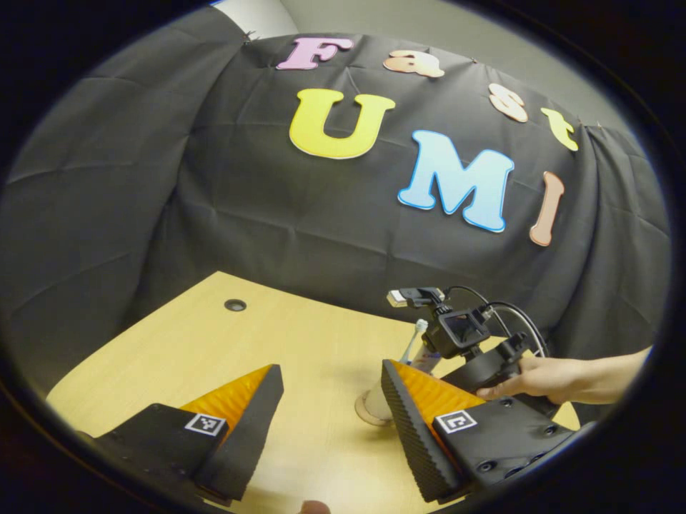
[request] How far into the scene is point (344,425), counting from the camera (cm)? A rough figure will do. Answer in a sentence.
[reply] The camera sees point (344,425) at a depth of 28cm.
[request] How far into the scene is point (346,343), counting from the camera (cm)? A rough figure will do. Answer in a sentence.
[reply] The camera sees point (346,343) at a depth of 55cm.
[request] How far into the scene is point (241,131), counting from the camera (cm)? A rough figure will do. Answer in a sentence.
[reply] The camera sees point (241,131) at a depth of 70cm.
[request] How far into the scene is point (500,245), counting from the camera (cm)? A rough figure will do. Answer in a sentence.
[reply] The camera sees point (500,245) at a depth of 74cm.
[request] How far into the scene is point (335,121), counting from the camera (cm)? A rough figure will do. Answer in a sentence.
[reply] The camera sees point (335,121) at a depth of 69cm.
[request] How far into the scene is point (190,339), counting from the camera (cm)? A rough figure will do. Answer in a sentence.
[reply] The camera sees point (190,339) at a depth of 37cm.
